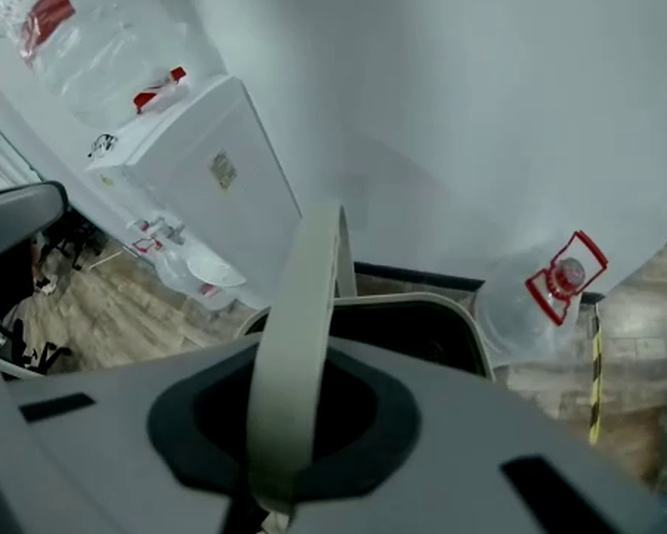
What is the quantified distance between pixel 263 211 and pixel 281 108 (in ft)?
0.785

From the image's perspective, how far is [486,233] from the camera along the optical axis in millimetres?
518

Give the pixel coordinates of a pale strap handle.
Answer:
[303, 279]

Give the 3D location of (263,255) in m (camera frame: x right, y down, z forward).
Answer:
(-0.179, -0.025, 0.553)

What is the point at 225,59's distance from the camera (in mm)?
261

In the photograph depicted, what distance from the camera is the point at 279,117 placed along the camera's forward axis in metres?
0.367

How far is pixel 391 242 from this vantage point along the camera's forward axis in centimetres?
68.0

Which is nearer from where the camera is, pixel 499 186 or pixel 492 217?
pixel 499 186

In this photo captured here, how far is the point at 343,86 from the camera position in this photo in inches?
11.33

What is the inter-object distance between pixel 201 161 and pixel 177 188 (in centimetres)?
6.2

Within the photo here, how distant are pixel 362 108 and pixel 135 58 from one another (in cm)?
36.7

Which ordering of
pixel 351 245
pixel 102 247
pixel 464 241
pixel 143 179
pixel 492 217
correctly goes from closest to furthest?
pixel 143 179 → pixel 492 217 → pixel 464 241 → pixel 351 245 → pixel 102 247

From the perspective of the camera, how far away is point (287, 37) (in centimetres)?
22.2

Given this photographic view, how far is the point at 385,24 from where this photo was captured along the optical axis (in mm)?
188

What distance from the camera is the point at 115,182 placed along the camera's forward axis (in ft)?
0.793

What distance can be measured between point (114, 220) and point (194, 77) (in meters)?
0.713

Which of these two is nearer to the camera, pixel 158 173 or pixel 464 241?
pixel 158 173

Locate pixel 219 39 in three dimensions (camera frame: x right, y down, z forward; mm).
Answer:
(-186, -383, 224)
